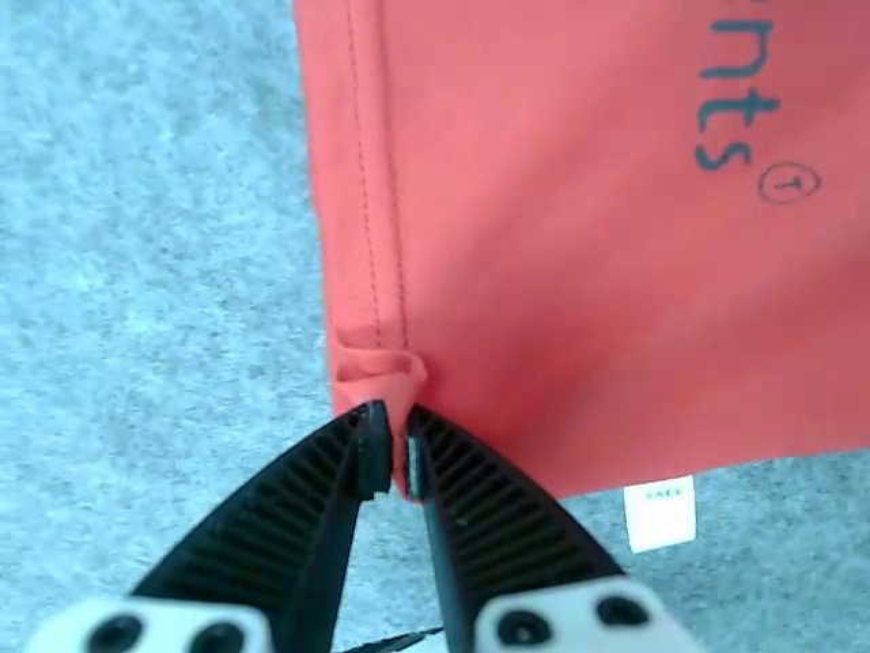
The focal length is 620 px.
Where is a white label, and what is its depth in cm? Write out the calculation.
Position in the image: (662, 510)
Edge pixels: (625, 521), (695, 508)
Span in pixels = √((695 - 625)² + (521 - 508)²) = 71 px
Physical span ≈ 2.2 cm
Distance = focal length · physical span / span in pixels = 620 · 2.2 / 71 = 19.2 cm
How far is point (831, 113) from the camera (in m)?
0.132
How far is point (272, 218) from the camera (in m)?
0.151
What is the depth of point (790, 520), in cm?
19.7
